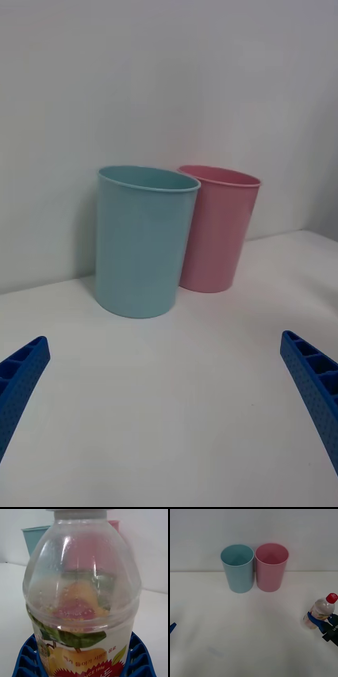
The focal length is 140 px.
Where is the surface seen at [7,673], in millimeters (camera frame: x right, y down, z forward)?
(-139, 145, 255)

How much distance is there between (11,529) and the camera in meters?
0.723

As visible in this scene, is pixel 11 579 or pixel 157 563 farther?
pixel 11 579

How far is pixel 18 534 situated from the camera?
712mm

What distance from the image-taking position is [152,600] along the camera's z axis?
0.404 m

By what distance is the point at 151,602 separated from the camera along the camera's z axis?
0.398m

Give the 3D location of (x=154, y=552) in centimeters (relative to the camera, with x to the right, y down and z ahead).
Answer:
(20.4, -11.7, 38.9)

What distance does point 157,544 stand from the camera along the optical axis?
376 millimetres

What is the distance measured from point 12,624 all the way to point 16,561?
2.012ft

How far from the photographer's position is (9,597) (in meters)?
0.503

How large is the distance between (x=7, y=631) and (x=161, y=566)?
45.7 cm

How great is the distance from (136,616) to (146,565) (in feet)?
0.553

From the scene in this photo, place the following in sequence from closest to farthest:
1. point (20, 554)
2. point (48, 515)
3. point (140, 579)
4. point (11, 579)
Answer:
point (140, 579), point (48, 515), point (11, 579), point (20, 554)

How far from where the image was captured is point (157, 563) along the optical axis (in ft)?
1.310

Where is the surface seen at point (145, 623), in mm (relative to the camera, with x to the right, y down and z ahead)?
(144, 72, 329)

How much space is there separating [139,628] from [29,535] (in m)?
0.387

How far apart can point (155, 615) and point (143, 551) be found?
0.190 meters

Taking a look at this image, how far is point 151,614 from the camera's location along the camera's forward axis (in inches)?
13.98

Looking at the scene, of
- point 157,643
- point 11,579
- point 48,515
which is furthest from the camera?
point 11,579

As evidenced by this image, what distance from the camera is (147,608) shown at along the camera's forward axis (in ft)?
1.228

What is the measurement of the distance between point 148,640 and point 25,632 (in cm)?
28.0

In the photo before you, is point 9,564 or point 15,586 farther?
point 9,564

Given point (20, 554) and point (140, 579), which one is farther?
point (20, 554)
